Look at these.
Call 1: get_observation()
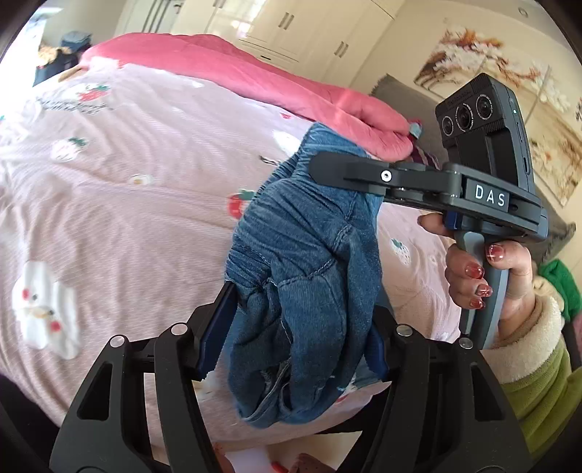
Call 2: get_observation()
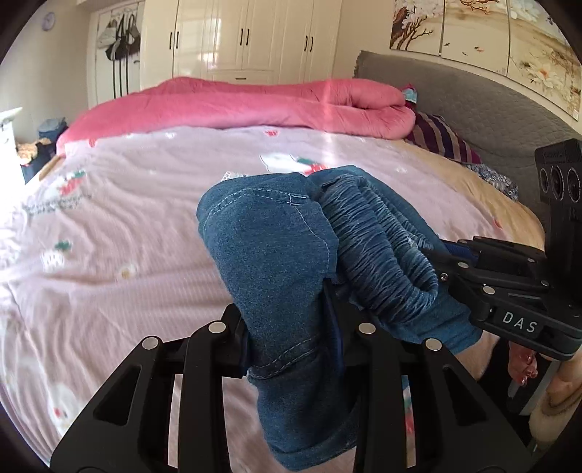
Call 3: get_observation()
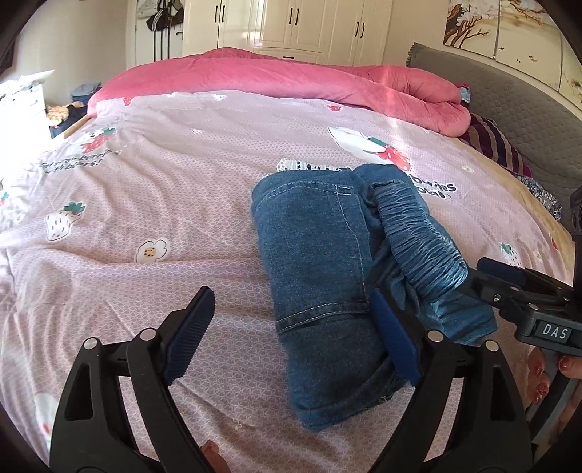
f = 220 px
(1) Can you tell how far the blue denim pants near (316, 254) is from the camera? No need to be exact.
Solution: Judging by eye, the blue denim pants near (316, 254) are 12 cm from the camera.
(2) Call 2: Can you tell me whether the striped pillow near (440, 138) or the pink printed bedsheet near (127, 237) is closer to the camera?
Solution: Comparing how far the striped pillow near (440, 138) and the pink printed bedsheet near (127, 237) are from the camera, the nearer is the pink printed bedsheet.
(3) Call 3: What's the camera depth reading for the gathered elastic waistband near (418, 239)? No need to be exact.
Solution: The camera's distance to the gathered elastic waistband near (418, 239) comes out to 13 cm.
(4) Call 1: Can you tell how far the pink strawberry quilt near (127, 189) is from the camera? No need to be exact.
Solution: The pink strawberry quilt near (127, 189) lies at roughly 21 cm from the camera.
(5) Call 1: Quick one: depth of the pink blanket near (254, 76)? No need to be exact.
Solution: Measured from the camera, the pink blanket near (254, 76) is 61 cm away.
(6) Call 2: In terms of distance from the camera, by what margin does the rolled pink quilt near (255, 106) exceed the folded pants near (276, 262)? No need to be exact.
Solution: The extra depth of the rolled pink quilt near (255, 106) over the folded pants near (276, 262) is 52 cm.
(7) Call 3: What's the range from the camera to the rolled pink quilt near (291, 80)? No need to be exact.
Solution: Relative to the camera, the rolled pink quilt near (291, 80) sits at a depth of 52 cm.
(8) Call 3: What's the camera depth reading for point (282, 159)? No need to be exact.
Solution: The depth of point (282, 159) is 29 cm.
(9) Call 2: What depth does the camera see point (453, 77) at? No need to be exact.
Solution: Point (453, 77) sits 93 cm from the camera.
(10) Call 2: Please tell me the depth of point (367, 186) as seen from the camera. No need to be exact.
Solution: The depth of point (367, 186) is 15 cm.
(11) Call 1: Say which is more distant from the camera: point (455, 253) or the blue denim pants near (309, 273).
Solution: Comparing point (455, 253) with the blue denim pants near (309, 273), the object at greater depth is point (455, 253).
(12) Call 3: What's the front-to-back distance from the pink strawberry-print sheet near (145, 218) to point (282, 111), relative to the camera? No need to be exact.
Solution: Along the depth axis, point (282, 111) lies beyond the pink strawberry-print sheet near (145, 218) by 24 cm.
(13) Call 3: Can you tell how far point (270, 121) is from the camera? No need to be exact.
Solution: Seen from the camera, point (270, 121) lies at a depth of 38 cm.
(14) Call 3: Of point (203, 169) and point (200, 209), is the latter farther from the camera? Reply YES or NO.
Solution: NO
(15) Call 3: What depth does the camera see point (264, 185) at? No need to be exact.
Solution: Looking through the camera, point (264, 185) is about 17 cm away.
